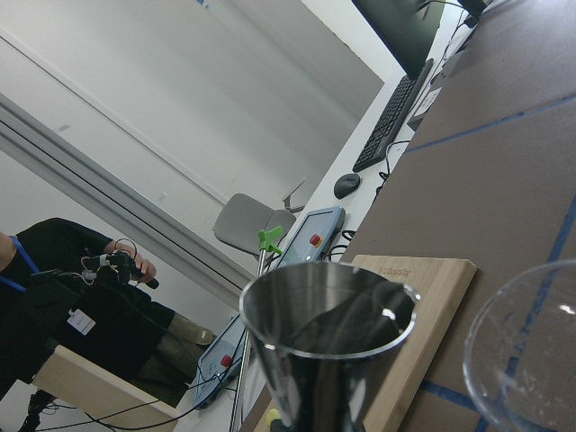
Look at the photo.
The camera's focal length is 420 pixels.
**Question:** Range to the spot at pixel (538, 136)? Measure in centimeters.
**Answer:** 51.6 centimeters

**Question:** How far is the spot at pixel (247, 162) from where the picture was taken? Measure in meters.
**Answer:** 2.668 meters

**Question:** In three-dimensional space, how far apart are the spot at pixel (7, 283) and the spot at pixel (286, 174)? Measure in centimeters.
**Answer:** 169.4 centimeters

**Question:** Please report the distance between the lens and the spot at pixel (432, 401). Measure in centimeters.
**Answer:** 40.0 centimeters

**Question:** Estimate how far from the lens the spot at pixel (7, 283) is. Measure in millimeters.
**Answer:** 1489 millimeters

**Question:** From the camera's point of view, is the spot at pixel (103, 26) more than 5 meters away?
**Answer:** nope

